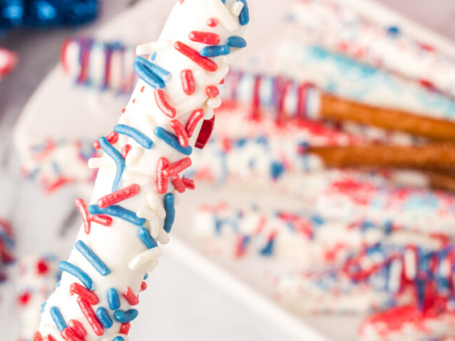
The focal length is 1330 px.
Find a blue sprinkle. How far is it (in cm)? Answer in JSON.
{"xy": [118, 213], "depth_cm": 28.9}
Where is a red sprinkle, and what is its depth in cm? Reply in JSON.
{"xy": [195, 57], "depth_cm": 28.3}
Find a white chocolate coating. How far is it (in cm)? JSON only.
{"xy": [113, 258], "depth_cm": 29.2}
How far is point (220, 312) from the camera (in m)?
0.431
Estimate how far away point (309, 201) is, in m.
0.452
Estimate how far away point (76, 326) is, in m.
0.295
